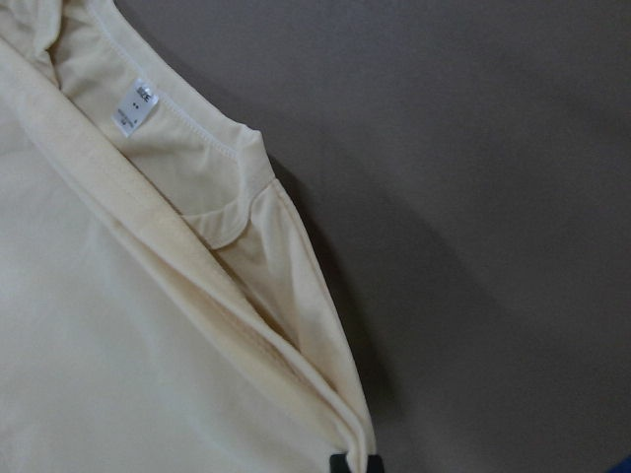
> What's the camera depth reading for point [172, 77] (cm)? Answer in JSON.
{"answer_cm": 22.4}
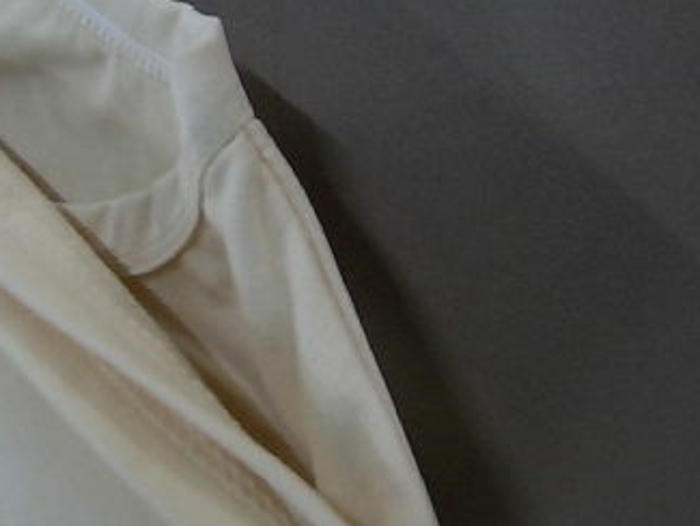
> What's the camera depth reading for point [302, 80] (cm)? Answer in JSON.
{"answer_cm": 20.9}
